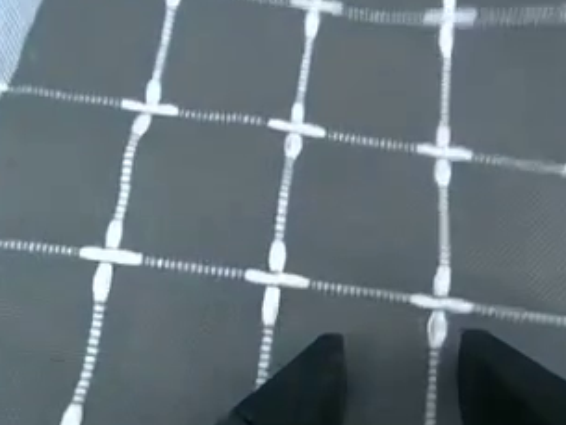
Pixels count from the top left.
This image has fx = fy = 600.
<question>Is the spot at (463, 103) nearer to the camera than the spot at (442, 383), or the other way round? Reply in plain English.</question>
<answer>That would be the spot at (442, 383).</answer>
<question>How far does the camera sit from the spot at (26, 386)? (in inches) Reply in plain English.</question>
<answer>4.2 inches, roughly.</answer>
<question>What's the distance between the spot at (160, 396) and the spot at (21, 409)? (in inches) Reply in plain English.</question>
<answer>About 0.9 inches apart.</answer>
